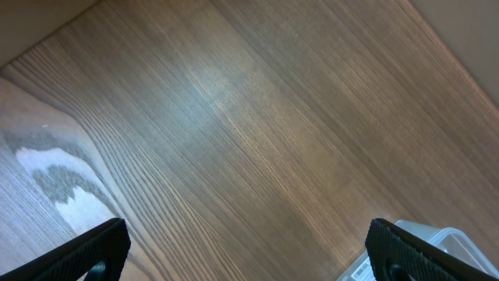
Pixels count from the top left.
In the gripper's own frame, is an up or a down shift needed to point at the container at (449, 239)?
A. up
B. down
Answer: B
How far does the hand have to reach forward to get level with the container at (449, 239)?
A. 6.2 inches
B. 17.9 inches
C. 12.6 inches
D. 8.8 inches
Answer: A
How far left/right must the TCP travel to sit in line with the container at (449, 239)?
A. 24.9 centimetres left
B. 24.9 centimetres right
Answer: B
